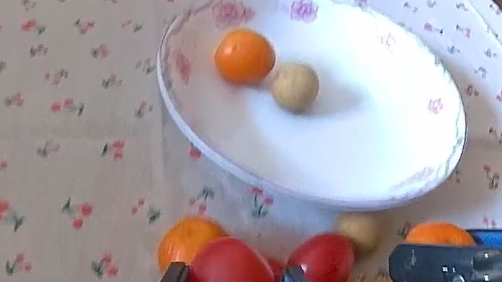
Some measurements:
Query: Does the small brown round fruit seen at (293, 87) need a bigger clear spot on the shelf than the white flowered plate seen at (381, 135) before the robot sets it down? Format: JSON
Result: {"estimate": "no"}
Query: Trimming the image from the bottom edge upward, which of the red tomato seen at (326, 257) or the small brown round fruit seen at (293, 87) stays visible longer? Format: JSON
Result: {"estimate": "the small brown round fruit"}
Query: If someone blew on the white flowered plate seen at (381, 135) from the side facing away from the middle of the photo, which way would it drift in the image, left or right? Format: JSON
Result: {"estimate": "left"}
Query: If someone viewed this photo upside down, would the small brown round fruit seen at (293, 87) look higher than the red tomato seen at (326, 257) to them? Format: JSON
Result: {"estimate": "no"}
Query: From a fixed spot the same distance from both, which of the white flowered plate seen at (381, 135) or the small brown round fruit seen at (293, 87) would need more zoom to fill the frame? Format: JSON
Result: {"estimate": "the small brown round fruit"}
